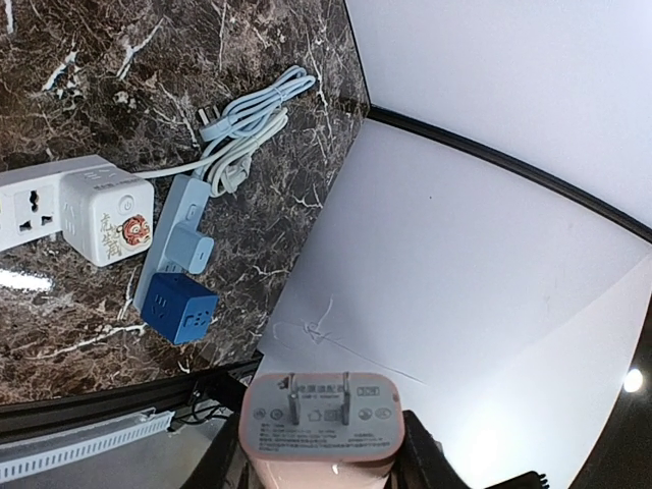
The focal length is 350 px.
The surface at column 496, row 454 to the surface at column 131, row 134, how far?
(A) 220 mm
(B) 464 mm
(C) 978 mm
C

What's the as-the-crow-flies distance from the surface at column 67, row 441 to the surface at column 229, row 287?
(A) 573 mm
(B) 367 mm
B

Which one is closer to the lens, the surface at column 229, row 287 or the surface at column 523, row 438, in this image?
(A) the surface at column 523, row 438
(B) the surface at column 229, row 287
B

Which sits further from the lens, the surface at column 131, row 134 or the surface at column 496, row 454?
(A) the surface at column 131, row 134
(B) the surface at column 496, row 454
B

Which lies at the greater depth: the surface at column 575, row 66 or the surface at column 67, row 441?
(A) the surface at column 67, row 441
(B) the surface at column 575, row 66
B

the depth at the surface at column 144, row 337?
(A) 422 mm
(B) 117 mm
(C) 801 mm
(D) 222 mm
A

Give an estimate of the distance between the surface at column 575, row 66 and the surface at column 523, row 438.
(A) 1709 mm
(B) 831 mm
B

